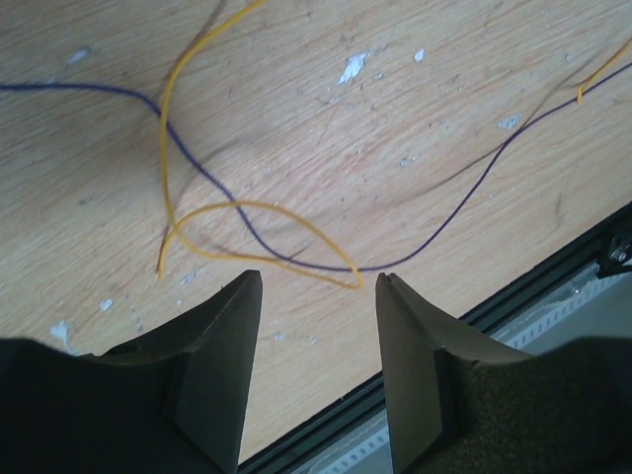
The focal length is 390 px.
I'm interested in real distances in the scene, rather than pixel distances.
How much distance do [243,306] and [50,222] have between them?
9.8cm

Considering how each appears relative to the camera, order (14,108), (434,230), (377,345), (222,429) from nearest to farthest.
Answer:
(222,429) → (14,108) → (434,230) → (377,345)

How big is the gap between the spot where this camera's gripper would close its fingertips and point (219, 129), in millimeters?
72

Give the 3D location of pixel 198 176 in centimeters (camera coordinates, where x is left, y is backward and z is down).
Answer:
(5.1, -16.8, -2.7)

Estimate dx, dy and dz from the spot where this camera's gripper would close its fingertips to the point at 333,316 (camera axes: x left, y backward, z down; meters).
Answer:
(-0.018, -0.114, 0.035)

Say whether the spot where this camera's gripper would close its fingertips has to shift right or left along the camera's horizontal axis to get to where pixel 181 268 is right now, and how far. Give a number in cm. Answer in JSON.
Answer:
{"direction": "left", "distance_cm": 6.1}

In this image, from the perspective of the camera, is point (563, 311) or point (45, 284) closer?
point (45, 284)

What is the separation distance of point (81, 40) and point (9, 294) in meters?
0.11

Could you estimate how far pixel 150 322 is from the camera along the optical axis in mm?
202

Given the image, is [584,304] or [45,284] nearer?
[45,284]

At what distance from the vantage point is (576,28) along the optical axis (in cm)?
20.9

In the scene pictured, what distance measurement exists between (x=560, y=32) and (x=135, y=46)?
0.21 meters

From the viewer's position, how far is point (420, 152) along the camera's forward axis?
213 millimetres

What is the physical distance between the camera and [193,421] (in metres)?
0.07

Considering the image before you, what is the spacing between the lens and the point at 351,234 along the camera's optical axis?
227 mm

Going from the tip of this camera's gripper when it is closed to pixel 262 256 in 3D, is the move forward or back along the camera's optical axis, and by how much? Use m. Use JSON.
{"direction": "forward", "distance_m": 0.058}

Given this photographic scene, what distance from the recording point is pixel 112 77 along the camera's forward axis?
0.13 m

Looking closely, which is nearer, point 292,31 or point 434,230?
point 292,31

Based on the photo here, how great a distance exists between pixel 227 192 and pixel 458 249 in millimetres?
179

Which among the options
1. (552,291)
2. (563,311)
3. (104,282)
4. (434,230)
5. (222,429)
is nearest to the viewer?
(222,429)

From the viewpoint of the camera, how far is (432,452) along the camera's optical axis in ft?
0.25

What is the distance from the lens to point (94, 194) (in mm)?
154

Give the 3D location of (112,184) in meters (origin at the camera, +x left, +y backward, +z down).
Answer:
(0.082, -0.155, -0.022)

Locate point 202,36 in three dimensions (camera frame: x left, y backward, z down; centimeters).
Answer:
(4.1, -13.9, -7.3)

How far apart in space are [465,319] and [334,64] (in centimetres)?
26.2

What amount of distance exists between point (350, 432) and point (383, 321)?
0.950 ft

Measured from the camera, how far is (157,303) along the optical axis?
0.645 ft
